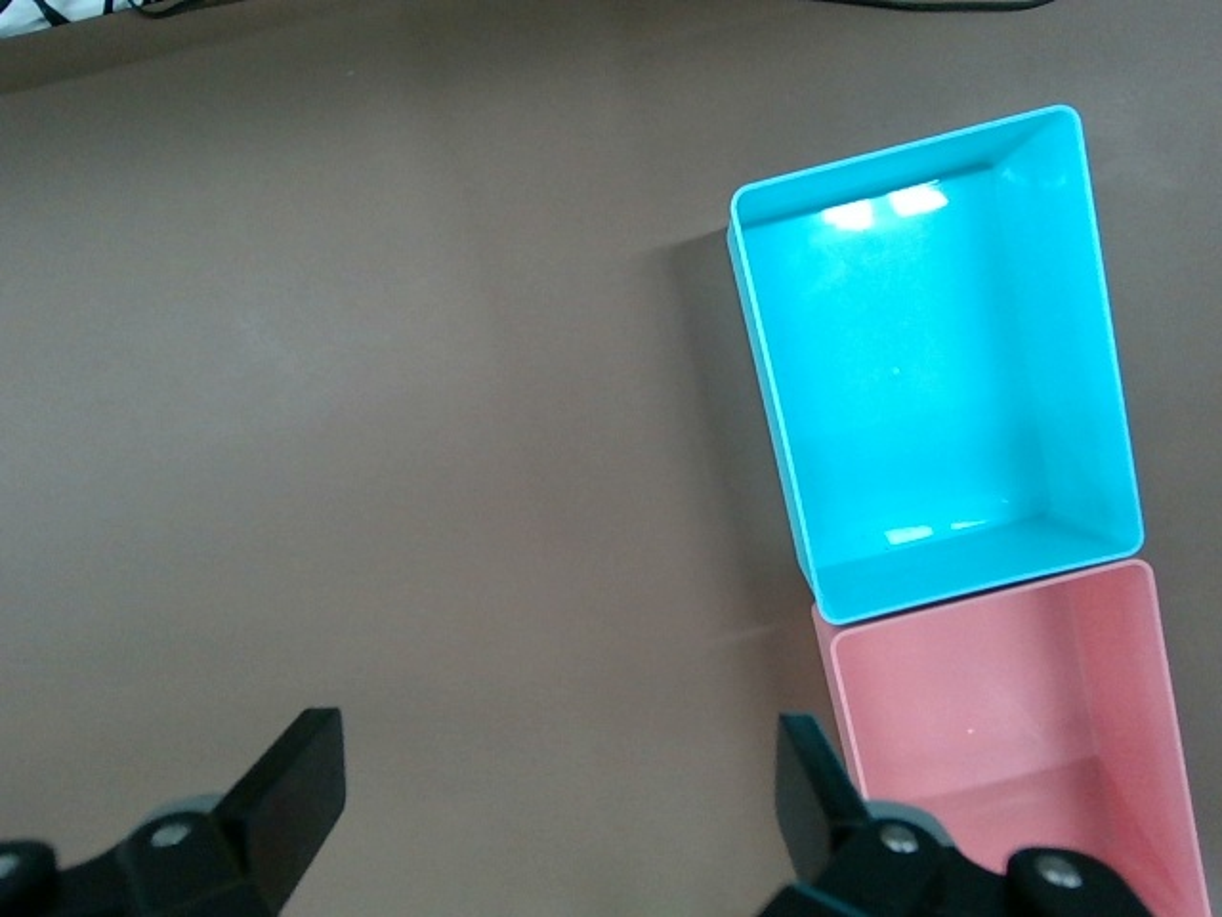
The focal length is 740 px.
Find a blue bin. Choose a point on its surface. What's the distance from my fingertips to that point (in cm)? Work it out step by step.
Where the fingertips would meet: pixel (566, 730), depth ≈ 16.4 cm
Blue bin: pixel (923, 291), depth ≈ 60.4 cm
Ahead = object depth - fingertip depth = 60.4 - 16.4 = 44.0 cm
Right of the fingertips ≈ 26.3 cm
Down from the fingertips ≈ -20.0 cm
Straight-line distance = √(ahead² + right² + down²) = √(44.0² + 26.3² + (-20.0)²) = 55.0 cm
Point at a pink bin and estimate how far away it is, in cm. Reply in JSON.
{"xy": [1012, 711], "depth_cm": 65.2}
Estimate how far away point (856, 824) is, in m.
0.112
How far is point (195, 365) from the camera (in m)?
0.620
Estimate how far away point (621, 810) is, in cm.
67.0
